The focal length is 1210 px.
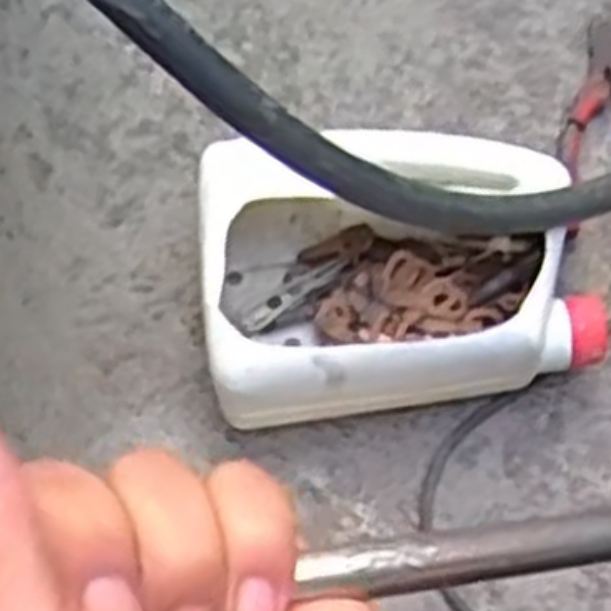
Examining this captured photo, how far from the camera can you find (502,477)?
2.383ft

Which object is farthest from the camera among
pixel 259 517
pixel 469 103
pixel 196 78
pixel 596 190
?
pixel 469 103

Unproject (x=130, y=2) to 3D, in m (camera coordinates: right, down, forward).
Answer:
(-0.073, -0.126, 0.518)

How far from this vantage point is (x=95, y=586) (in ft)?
0.810

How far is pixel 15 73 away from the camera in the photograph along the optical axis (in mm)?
867

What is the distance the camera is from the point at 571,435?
2.412ft

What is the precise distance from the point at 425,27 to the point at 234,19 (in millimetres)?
133

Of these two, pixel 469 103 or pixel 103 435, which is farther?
pixel 469 103

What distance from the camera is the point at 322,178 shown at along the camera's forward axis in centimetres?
58.8

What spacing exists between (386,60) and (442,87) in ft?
0.145

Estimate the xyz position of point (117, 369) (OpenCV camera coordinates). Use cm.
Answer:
(-11.9, 4.1, 77.5)

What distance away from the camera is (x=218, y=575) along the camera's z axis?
0.840 feet

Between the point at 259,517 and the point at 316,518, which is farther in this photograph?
the point at 316,518

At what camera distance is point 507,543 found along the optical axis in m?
0.291

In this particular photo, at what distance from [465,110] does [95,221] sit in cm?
26.0

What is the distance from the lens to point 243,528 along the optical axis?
26.1 centimetres

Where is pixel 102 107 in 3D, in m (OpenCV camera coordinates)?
(-0.142, -0.138, 0.866)

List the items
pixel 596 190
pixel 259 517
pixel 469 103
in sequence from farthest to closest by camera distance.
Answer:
pixel 469 103, pixel 596 190, pixel 259 517

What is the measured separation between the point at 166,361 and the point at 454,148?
0.733 feet

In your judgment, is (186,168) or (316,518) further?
(186,168)

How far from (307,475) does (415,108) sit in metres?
0.267

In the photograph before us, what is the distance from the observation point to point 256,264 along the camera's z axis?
0.790 m

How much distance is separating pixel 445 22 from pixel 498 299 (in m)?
0.225
